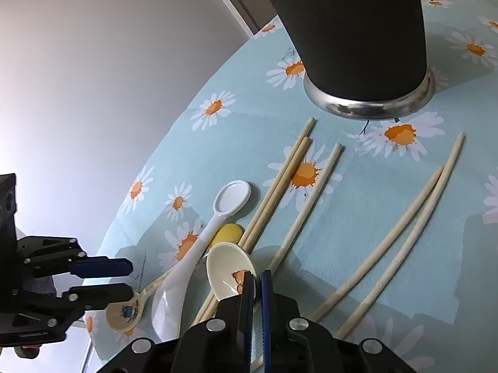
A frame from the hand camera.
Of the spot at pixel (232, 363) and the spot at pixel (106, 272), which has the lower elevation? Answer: the spot at pixel (106, 272)
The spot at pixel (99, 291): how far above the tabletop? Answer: about 0.05 m
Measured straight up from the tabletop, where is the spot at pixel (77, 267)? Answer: about 0.06 m
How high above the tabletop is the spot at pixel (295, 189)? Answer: about 0.00 m
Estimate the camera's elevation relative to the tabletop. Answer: about 0.13 m
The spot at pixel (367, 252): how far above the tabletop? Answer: about 0.00 m
